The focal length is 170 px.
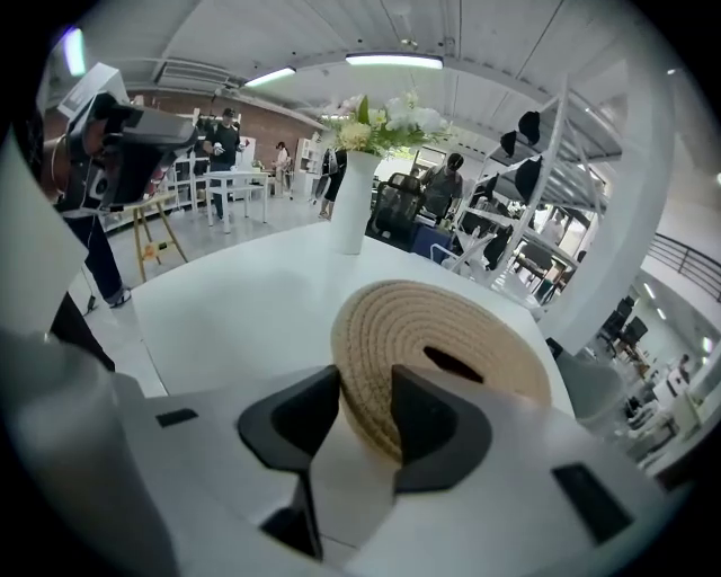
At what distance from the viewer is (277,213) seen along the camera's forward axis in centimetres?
305.7

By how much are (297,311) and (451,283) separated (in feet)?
1.286

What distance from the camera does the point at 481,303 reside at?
0.391 m

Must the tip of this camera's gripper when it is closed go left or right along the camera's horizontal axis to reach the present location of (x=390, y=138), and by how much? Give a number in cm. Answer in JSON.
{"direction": "right", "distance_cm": 5.1}

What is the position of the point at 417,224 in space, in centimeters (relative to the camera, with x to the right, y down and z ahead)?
(45.5, -51.8, 141.9)

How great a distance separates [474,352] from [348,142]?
1.247 feet

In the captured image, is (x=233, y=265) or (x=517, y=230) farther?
(x=517, y=230)

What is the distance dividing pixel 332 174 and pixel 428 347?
3.443m

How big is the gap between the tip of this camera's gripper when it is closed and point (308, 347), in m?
0.108

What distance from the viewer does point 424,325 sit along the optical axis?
0.133m

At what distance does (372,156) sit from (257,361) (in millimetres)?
396

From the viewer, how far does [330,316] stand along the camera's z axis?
0.243 m

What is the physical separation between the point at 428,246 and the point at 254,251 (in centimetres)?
149.1

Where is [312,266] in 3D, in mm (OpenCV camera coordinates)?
(-110, -35, 339)

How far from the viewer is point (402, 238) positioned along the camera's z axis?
1.776 meters

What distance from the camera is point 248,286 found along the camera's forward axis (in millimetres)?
243

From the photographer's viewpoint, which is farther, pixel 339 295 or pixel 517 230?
pixel 517 230

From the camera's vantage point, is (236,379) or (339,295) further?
(339,295)

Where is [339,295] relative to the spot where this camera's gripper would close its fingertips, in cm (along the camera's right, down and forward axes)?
(-3.7, -3.2, 17.8)

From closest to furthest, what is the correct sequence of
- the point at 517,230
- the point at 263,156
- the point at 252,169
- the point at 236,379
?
the point at 236,379
the point at 517,230
the point at 252,169
the point at 263,156

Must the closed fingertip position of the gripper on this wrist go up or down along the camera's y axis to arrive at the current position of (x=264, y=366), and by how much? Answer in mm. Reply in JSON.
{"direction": "down", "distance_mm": 37}

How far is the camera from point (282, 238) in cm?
41.0

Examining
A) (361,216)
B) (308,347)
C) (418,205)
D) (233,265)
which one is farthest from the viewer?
(418,205)

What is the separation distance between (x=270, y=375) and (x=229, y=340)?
7.0 centimetres

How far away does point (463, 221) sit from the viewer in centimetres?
235.2

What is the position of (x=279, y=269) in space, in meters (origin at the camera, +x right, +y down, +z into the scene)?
(-0.163, -0.026, 0.300)

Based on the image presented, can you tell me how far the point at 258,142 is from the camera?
3242 millimetres
